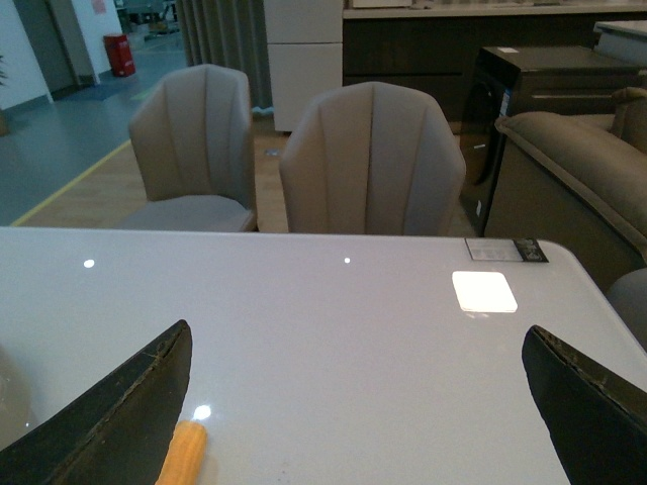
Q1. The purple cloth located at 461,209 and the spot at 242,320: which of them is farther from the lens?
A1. There isn't a purple cloth in this view.

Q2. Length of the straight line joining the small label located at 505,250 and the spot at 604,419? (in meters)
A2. About 0.770 meters, straight-line.

